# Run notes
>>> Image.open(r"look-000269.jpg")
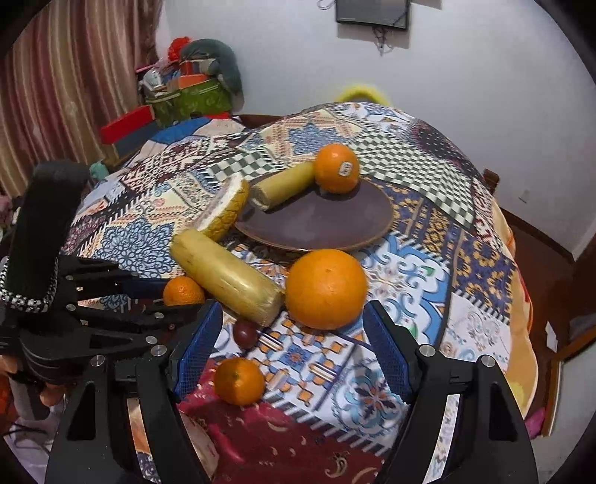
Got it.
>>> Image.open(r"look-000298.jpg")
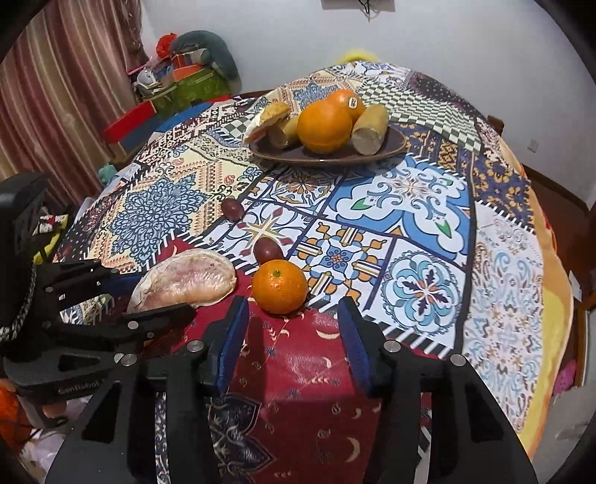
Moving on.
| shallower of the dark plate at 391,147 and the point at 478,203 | point at 478,203 |
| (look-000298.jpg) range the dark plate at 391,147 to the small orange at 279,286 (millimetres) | 198 |
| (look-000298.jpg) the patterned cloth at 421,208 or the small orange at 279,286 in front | small orange |
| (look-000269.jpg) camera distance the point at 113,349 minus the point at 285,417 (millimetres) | -40 |
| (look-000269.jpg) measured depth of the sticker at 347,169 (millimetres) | 267 |
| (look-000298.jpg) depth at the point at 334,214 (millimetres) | 191 |
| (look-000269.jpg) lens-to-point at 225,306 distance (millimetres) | 186 |
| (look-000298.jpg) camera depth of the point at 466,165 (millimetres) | 216 |
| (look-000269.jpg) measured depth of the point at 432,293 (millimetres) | 186 |
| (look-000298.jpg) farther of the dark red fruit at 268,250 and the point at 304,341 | dark red fruit at 268,250 |
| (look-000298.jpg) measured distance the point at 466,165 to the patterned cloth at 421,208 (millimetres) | 137 |
